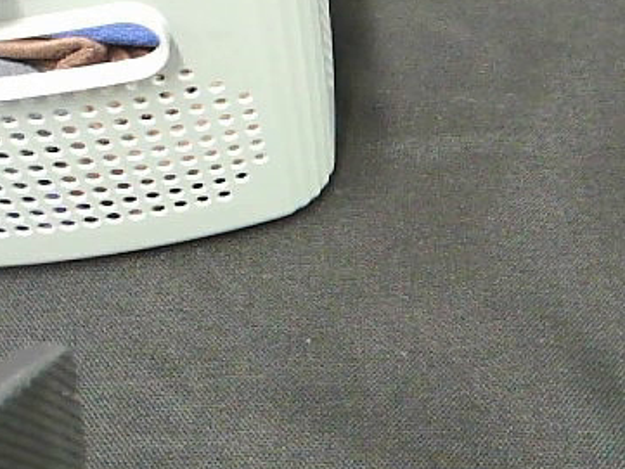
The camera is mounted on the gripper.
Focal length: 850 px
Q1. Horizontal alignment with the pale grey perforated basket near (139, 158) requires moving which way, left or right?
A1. Left.

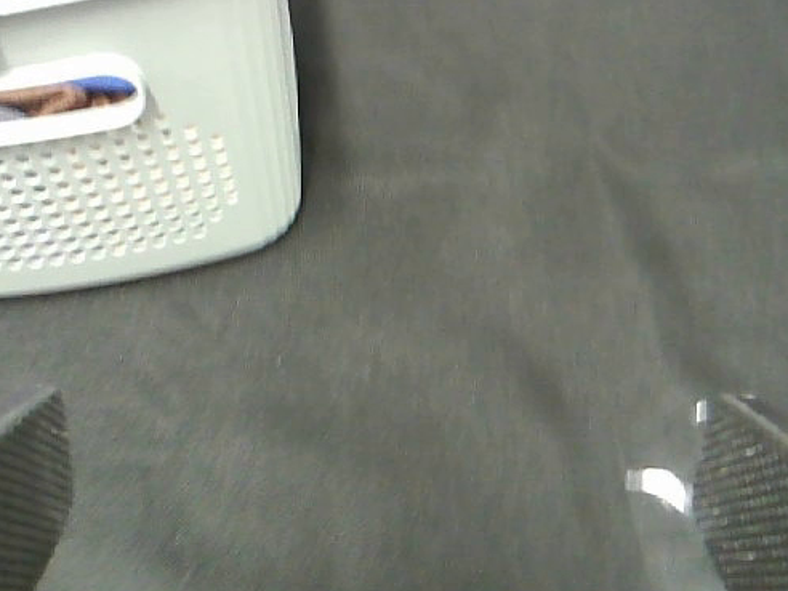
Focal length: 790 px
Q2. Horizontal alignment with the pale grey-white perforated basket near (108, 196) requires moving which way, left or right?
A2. Left.

